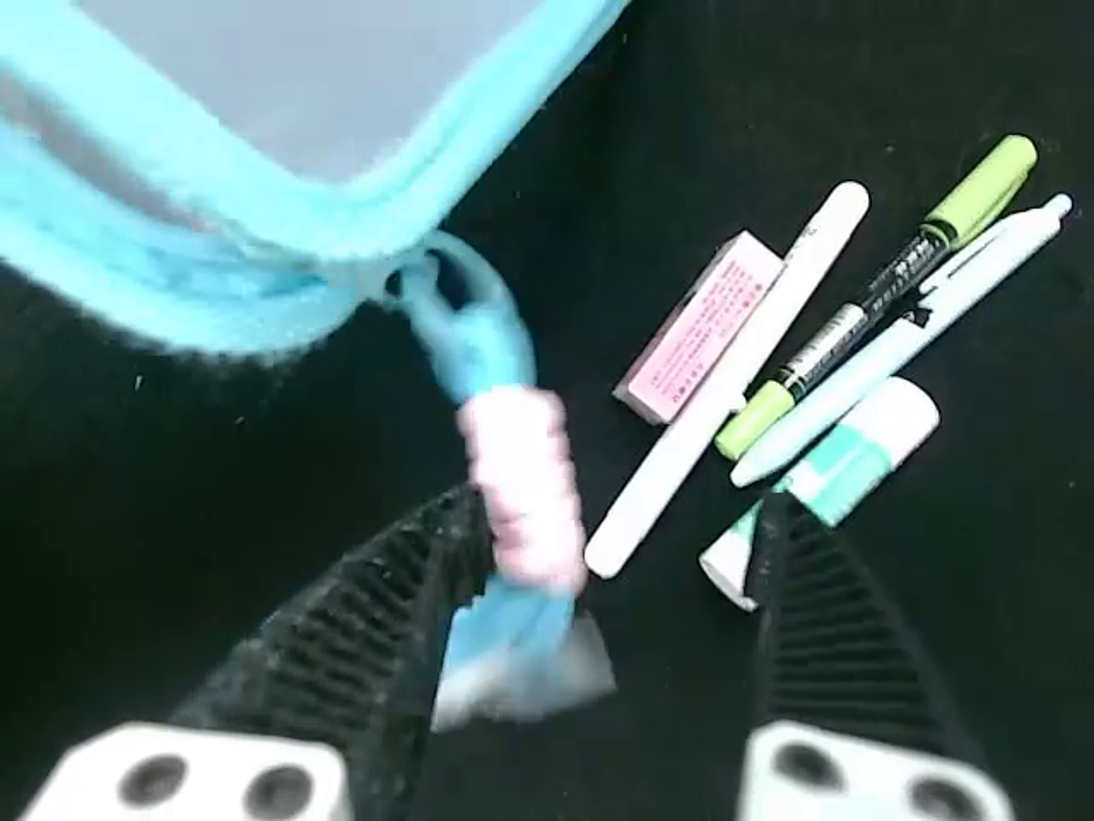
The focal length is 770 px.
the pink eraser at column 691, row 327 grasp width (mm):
18
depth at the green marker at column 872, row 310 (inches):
9.5
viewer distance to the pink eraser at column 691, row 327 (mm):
225
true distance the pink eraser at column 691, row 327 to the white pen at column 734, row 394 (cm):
2.5
